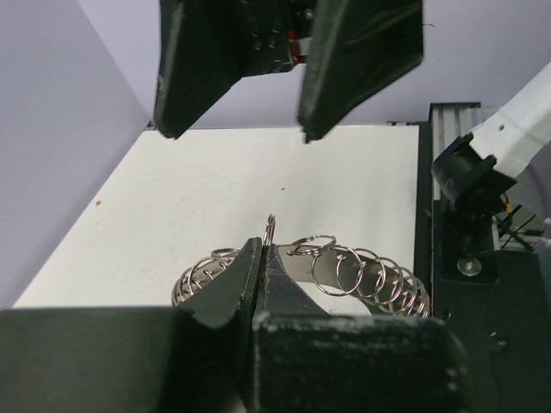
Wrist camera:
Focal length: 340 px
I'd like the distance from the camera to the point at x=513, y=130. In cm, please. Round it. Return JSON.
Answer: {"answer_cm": 36}
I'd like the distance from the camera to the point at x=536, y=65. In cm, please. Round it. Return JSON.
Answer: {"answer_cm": 59}
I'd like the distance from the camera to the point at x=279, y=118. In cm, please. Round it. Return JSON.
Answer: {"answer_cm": 83}
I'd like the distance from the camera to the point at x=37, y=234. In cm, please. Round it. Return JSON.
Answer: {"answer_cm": 69}
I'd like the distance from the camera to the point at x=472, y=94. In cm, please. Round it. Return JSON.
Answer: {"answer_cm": 66}
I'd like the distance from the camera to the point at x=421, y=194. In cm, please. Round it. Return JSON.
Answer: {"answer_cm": 58}
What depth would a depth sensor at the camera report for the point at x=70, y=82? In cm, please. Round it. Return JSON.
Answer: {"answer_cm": 73}
